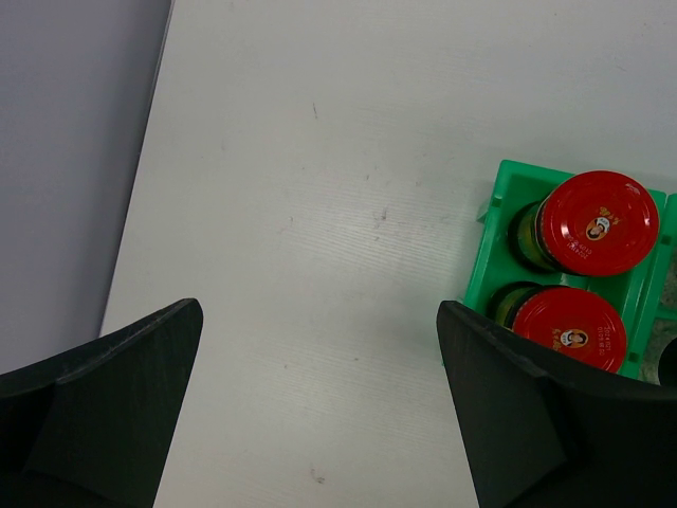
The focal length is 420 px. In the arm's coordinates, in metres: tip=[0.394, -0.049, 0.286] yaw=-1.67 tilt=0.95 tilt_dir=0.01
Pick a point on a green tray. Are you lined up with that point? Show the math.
Green tray: at (478, 287)
Where the gripper would land if lowered straight down: (370, 294)
Gap right in the picture ≈ 0.090 m
Gap up in the picture ≈ 0.007 m
Picture right, in the arm's axes = (cos(yaw), sin(yaw)) = (cos(-1.67), sin(-1.67)) = (-0.099, -0.995)
Picture up, in the arm's axes = (-sin(yaw), cos(yaw)) = (0.995, -0.099)
Move = gap right × picture right + gap up × picture up = 0.090 × (-0.099, -0.995) + 0.007 × (0.995, -0.099) = (-0.002, -0.090) m
Target = tip + move = (0.394, -0.049) + (-0.002, -0.090) = (0.392, -0.139) m
Distance to move = √((-0.002)² + (-0.090)²) = 0.090 m
Lined up (within 0.02 m)? 0.090 ≥ 0.02, so no
